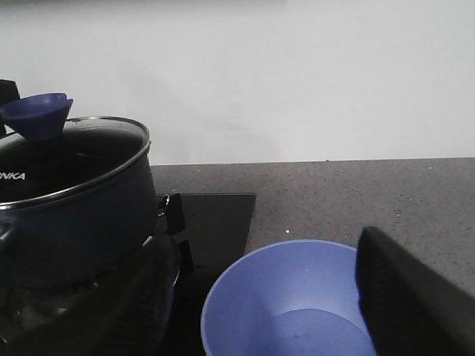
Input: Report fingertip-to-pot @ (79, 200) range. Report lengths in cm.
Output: 23.3 centimeters
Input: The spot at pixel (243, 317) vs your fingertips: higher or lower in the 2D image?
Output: lower
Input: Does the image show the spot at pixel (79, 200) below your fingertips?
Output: no
